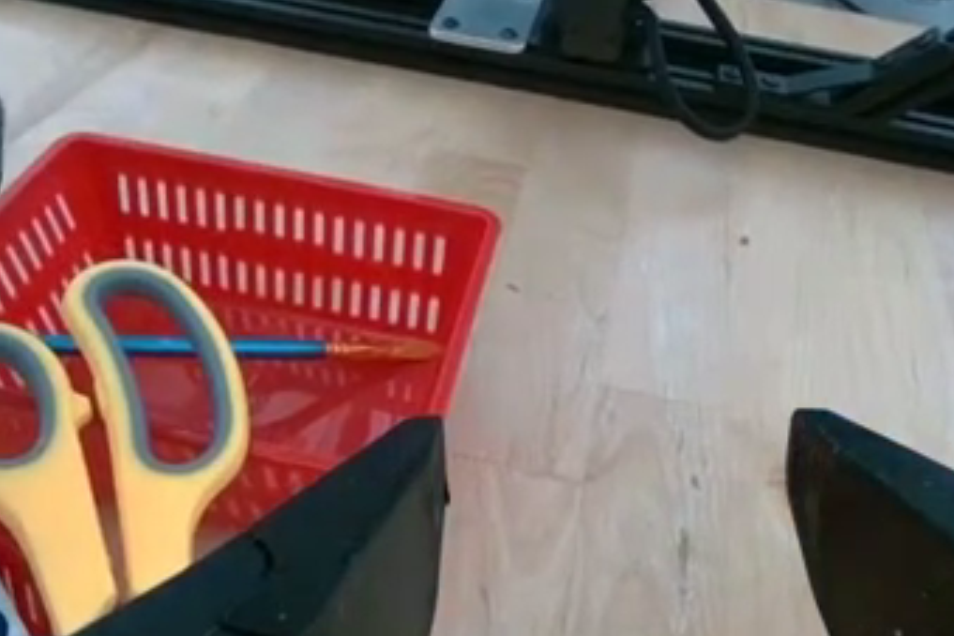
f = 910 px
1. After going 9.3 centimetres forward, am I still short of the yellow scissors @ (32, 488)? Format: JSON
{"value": false}
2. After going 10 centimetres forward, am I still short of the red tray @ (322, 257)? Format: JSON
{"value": true}
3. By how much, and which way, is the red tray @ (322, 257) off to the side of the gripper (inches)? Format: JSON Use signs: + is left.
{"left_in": 3.1}
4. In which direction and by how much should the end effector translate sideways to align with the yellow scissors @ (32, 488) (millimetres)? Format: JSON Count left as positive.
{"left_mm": 112}
